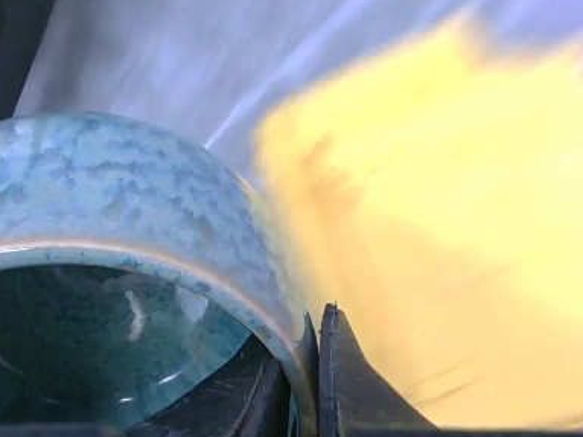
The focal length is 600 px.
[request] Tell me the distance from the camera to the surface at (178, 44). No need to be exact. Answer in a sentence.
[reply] From the viewpoint of this photo, the surface at (178, 44) is 0.40 m away.
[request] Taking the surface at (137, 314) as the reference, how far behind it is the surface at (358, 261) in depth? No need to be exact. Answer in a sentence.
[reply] Subtracting the depth of the surface at (137, 314) from that of the surface at (358, 261) gives 0.20 m.
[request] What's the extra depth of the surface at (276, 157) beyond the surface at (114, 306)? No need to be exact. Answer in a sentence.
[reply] From the camera, the surface at (276, 157) is more distant than the surface at (114, 306) by 0.21 m.
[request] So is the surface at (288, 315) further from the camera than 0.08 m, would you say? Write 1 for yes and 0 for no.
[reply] 1
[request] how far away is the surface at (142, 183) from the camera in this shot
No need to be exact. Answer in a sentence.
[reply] The distance between the lens and the surface at (142, 183) is 0.11 m.
